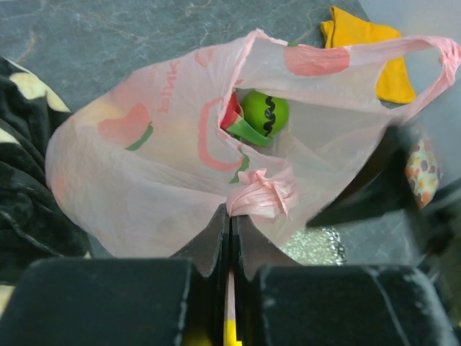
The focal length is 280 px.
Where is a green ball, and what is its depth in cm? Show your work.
Position in the image: (266, 113)
Edges: (242, 107), (286, 121)
Size in the image = sqrt((286 - 242)^2 + (121 - 107)^2) = 46 px
Physical size ≈ 7.5 cm
Distance from the camera = focal length * physical size / size in the image = 280 * 7.5 / 46 = 45.7 cm
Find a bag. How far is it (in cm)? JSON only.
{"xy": [142, 163], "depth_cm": 29.2}
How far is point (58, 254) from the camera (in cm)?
32.0
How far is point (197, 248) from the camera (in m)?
0.088
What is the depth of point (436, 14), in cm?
66.2
